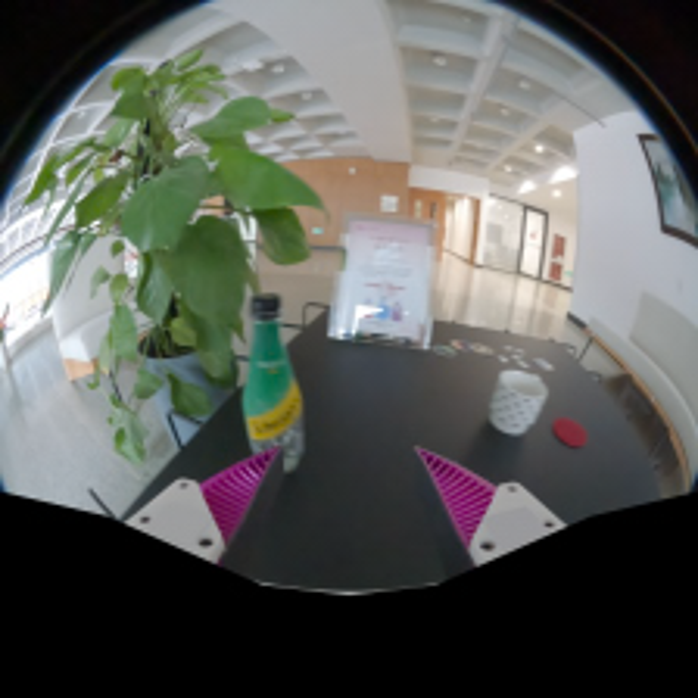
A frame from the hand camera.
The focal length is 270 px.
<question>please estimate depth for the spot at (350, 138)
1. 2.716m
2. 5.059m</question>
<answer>2.</answer>
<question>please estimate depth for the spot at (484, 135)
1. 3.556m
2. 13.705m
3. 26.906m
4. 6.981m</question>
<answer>1.</answer>
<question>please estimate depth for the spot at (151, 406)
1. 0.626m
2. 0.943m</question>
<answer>2.</answer>
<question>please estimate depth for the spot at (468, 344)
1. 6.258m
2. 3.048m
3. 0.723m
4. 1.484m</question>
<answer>3.</answer>
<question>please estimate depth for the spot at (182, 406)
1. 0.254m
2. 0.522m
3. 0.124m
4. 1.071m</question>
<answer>2.</answer>
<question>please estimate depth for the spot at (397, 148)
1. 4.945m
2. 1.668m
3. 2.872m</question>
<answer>1.</answer>
